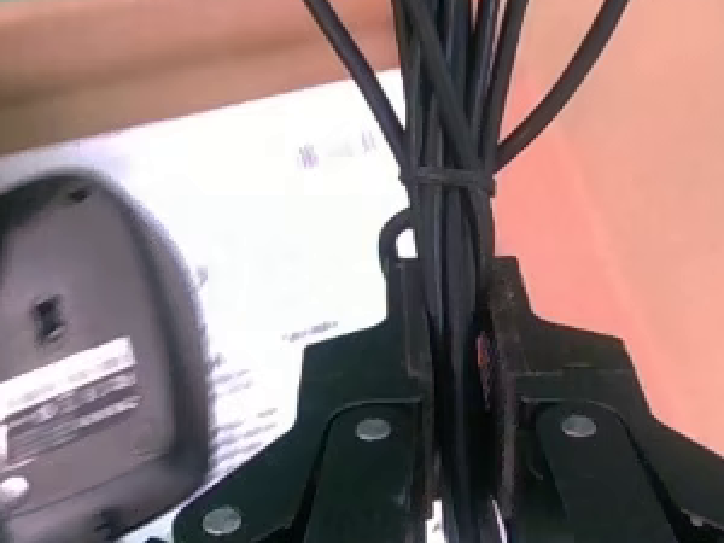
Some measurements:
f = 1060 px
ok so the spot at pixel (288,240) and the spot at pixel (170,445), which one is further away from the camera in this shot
the spot at pixel (288,240)
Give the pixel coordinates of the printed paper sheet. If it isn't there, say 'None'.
(276,228)
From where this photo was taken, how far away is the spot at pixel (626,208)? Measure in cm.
34.7 centimeters
